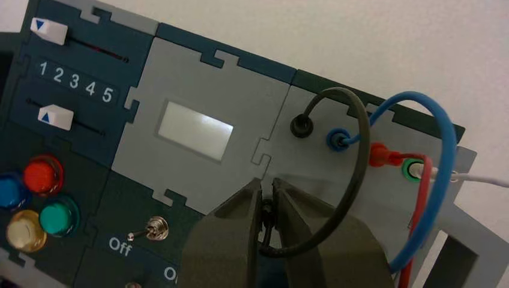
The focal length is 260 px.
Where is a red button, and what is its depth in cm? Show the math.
Pixel: (43, 175)
Edges: (43, 155), (43, 195)
Size in the image = 195 - 155 = 40 px
Physical size: about 3.0 cm
Depth = focal length * physical size / size in the image = 260 * 3.0 / 40 = 19.5 cm
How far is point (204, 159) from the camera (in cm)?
16.7
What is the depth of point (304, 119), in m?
0.149
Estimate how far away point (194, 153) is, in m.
0.168
